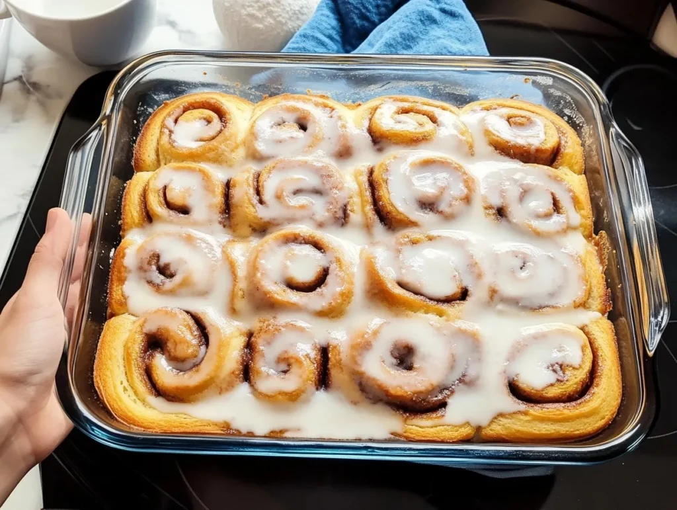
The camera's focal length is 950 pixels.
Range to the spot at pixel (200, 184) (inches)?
23.9 inches from the camera.

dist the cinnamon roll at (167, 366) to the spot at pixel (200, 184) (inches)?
It comes to 4.8 inches.

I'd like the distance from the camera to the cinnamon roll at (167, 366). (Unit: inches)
Estimated at 21.9 inches.

